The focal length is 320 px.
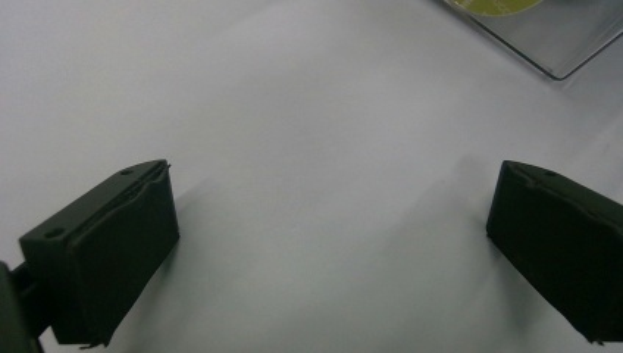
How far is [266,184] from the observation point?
101 mm

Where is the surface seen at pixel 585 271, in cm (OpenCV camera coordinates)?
(5.3, 1.8, 6.1)

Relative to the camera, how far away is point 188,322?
8.5 centimetres

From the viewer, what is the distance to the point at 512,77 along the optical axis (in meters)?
0.119

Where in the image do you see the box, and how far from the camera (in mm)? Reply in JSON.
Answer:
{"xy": [548, 34], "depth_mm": 128}

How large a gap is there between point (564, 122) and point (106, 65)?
16.9cm

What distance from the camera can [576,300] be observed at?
0.206ft

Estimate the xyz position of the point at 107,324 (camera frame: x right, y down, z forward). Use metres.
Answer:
(-0.038, 0.028, 0.059)

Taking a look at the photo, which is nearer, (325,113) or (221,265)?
(221,265)

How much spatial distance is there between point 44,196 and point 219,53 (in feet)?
0.248

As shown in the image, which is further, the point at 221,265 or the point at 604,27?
the point at 604,27

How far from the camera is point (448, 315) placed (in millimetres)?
86

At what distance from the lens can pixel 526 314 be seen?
0.087 meters

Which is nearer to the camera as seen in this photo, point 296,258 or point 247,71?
point 296,258

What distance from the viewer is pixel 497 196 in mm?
83

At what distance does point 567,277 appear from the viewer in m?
0.065

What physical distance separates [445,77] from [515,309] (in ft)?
0.264

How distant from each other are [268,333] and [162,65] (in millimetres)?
101
